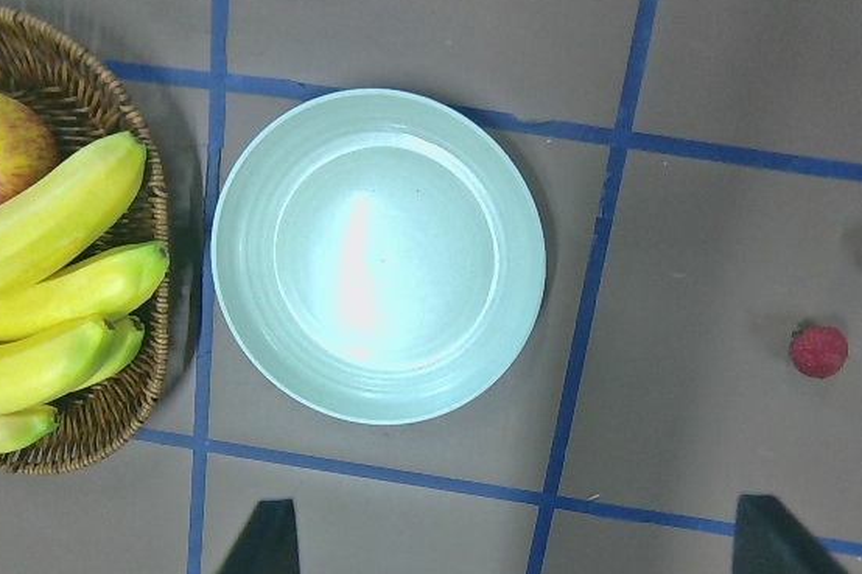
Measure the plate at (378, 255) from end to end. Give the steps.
Real size ~ 19.7 cm
Edges: (378, 89), (378, 423)
Size in pixels = 423 - 89 = 334 px
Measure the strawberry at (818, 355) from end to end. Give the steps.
Real size ~ 2.9 cm
Edges: (818, 327), (818, 377)
Size in pixels = 377 - 327 = 50 px
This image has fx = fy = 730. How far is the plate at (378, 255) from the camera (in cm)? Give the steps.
Depth = focal length * real size / size in pixels = 730 * 19.7 / 334 = 43.1 cm
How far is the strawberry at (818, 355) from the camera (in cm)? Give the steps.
Depth = focal length * real size / size in pixels = 730 * 2.9 / 50 = 42.3 cm
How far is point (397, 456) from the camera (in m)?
0.487
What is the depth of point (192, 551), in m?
0.519
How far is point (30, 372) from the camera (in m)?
0.403
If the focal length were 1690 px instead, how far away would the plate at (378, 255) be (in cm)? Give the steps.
Depth = focal length * real size / size in pixels = 1690 * 19.7 / 334 = 99.7 cm
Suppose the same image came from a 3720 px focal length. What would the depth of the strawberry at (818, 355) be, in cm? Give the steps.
Depth = focal length * real size / size in pixels = 3720 * 2.9 / 50 = 215.8 cm
